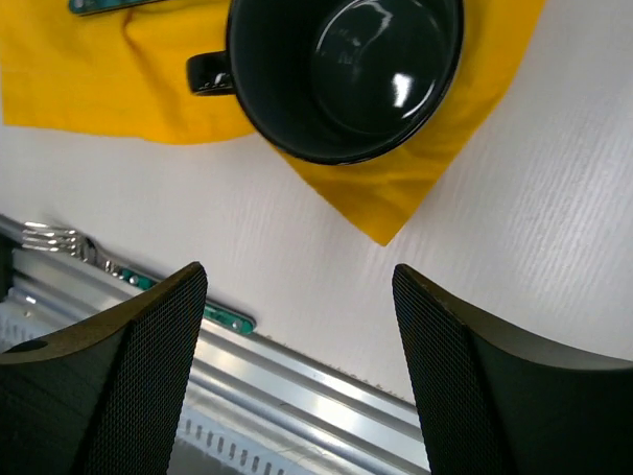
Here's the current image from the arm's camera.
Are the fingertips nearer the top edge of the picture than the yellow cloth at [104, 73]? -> No.
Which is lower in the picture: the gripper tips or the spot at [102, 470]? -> The spot at [102, 470] is lower in the picture.
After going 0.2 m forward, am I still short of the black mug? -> no
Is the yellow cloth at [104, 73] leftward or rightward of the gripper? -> left
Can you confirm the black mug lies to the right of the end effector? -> yes
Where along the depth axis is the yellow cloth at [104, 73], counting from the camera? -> The yellow cloth at [104, 73] sits about 0.29 m away.
